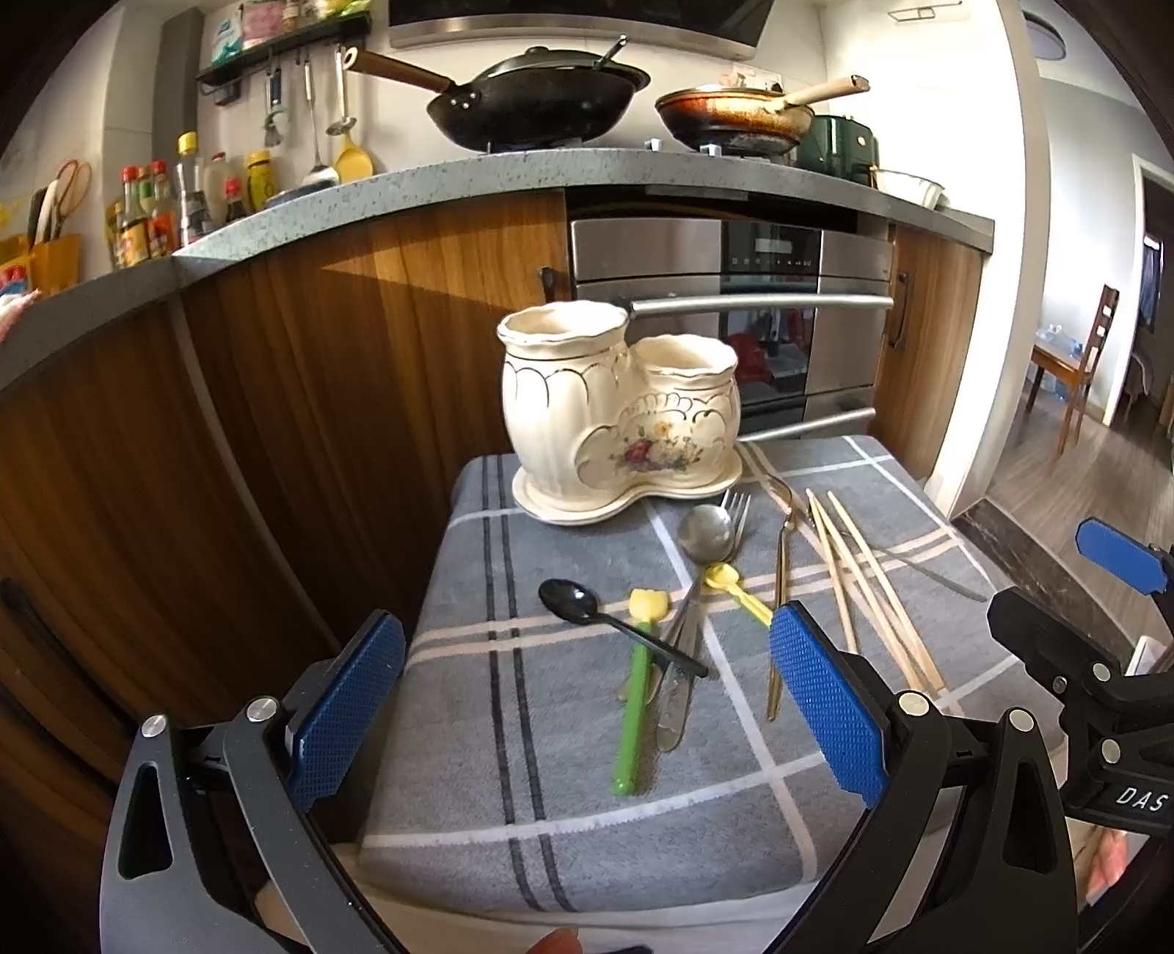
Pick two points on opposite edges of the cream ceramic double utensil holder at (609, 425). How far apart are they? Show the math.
Real size: about 16.3 cm
Edges: (505, 418), (739, 399)
Size in the image = sqrt((739 - 505)^2 + (418 - 399)^2) = 235 px
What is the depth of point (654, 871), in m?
0.144
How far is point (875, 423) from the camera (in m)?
0.799
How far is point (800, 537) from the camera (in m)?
0.317
